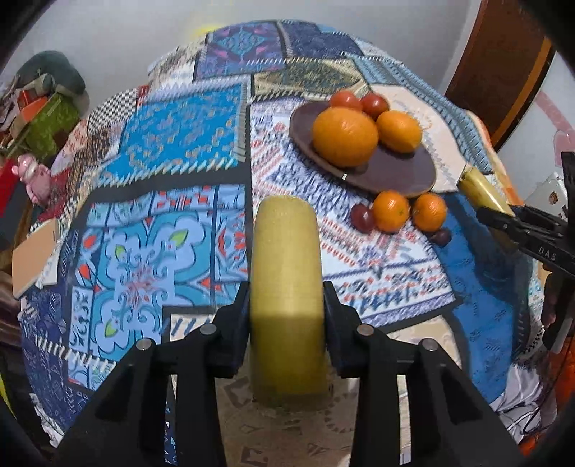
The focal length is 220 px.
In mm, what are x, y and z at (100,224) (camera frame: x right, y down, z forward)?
(-202, -8, 173)

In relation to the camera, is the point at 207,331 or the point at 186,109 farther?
the point at 186,109

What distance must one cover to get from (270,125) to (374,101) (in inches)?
5.84

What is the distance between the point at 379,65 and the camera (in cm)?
40.0

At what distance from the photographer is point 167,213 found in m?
0.180

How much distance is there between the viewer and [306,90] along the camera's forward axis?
320mm

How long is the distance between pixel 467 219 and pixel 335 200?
0.598ft

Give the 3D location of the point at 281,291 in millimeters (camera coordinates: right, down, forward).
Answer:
(-3, 26, 93)

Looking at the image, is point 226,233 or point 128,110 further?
point 128,110

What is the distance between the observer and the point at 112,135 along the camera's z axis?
523 mm

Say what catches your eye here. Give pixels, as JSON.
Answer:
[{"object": "notebook", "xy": [34, 259]}]

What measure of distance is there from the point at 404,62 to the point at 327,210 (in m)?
1.977

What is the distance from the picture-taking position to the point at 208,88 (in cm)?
34.8

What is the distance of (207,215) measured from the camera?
0.181m

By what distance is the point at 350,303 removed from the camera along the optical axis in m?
0.143

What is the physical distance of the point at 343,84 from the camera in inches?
13.76

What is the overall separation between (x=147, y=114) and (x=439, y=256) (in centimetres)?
51.1

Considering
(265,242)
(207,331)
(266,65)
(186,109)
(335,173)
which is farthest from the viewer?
(266,65)
